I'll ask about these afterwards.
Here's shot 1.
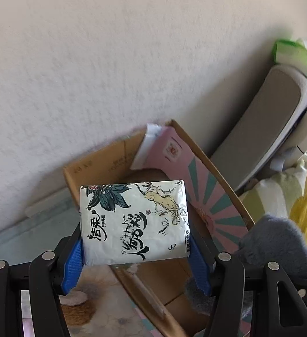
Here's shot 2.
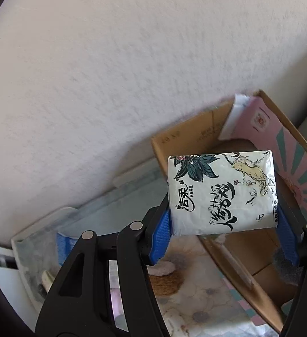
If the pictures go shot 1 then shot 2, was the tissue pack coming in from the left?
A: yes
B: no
A: yes
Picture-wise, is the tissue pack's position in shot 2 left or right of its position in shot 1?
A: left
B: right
B: right
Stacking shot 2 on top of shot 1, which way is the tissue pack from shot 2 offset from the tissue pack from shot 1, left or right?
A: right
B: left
A: right
